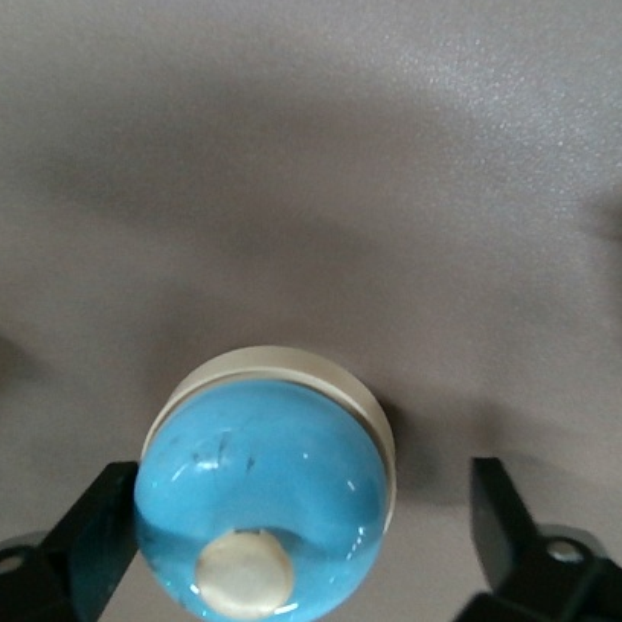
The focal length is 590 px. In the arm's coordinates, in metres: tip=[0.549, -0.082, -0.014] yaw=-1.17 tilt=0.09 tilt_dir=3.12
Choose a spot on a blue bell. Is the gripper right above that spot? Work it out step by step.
Blue bell: pixel (262, 505)
Spot straight below the gripper: (306, 473)
Gap right in the picture ≈ -0.004 m
Gap up in the picture ≈ 0.019 m, after correcting for the viewing angle (in raw pixels, the point is below the landing spot)
Picture right, in the arm's axes = (cos(yaw), sin(yaw)) = (cos(-1.17), sin(-1.17)) = (0.390, -0.921)
Picture up, in the arm's axes = (-sin(yaw), cos(yaw)) = (0.921, 0.390)
Move = gap right · picture right + gap up · picture up = -0.004 · (0.390, -0.921) + 0.019 · (0.921, 0.390) = (0.016, 0.011) m
Target = tip + move = (0.549, -0.082) + (0.016, 0.011) = (0.565, -0.071) m
Distance to move = √(0.016² + 0.011²) = 0.019 m
Lined up (within 0.02 m)? 0.019 < 0.02, so yes
